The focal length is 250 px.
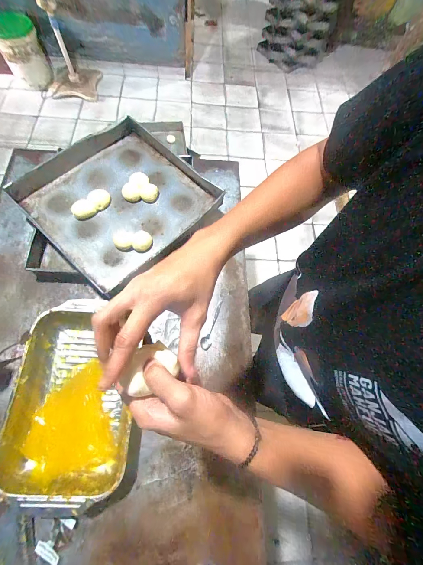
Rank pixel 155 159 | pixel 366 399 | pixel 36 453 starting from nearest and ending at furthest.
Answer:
pixel 366 399 < pixel 36 453 < pixel 155 159

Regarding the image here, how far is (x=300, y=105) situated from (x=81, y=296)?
2163mm

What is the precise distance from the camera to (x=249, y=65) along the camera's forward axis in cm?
219.3

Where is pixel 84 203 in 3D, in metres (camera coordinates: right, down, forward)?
(-0.380, -0.237, 0.737)

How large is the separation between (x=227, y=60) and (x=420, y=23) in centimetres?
153.8

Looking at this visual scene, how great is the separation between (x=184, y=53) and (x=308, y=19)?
0.927 metres

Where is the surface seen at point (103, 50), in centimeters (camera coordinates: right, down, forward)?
(-79.6, -170.9, 181.4)

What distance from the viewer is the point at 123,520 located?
21.84 inches

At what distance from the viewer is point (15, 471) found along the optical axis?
546 millimetres

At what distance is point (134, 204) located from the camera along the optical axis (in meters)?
0.771

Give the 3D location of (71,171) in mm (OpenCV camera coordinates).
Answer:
(-452, -359, 795)

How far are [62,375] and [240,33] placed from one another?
2719mm

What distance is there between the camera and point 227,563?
1.750ft

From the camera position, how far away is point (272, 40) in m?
1.987

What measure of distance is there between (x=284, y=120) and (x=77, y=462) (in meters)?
2.371

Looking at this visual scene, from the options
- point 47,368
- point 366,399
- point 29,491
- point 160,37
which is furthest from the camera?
point 160,37

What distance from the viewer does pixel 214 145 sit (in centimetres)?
188.4

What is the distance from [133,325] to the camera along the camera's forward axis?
233mm

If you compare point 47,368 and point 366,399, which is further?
point 47,368

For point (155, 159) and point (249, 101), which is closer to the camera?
point (155, 159)

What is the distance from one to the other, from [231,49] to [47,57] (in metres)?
1.482

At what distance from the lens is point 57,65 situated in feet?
6.622

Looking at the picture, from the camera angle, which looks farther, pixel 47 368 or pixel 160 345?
pixel 47 368
